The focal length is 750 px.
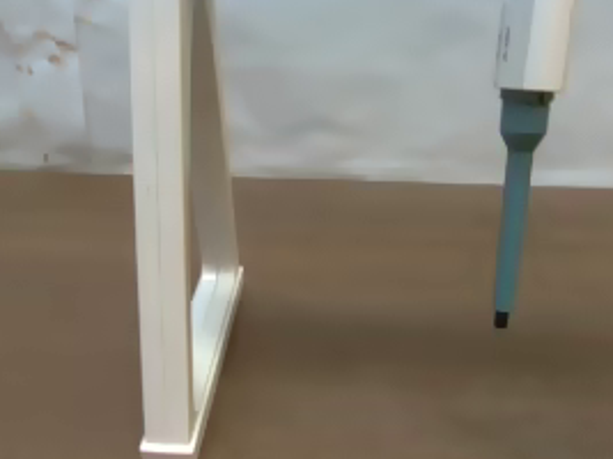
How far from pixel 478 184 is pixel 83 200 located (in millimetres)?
317

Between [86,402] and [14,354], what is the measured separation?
2.55 inches

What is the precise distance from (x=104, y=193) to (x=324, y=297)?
0.229 metres

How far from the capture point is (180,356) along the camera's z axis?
12.74 inches

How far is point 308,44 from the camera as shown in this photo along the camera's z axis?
59.2 centimetres

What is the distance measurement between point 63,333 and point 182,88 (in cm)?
20.1

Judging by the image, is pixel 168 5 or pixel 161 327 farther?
pixel 161 327

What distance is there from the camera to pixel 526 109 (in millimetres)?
269

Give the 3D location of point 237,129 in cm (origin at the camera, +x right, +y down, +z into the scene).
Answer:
(-5.7, -8.1, 62.1)

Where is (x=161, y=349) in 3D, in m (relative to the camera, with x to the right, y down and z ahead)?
(-0.063, 0.053, 0.323)

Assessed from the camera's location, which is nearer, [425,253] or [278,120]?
[425,253]

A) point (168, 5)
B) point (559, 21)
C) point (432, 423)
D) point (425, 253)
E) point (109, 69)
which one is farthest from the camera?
point (109, 69)

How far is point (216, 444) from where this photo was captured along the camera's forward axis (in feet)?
1.150

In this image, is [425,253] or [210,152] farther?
[425,253]

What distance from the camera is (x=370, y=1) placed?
0.577 metres

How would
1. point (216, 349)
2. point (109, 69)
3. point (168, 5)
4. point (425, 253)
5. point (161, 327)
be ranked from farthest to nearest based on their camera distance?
point (109, 69), point (425, 253), point (216, 349), point (161, 327), point (168, 5)

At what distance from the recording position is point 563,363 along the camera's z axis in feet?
1.344

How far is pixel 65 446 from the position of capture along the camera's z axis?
34.7 cm

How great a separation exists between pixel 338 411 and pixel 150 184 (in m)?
0.151

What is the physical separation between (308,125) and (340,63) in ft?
0.181

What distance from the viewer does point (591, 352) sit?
0.421 meters

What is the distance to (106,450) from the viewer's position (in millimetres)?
344

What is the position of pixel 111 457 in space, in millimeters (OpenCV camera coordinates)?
(-91, 107, 341)
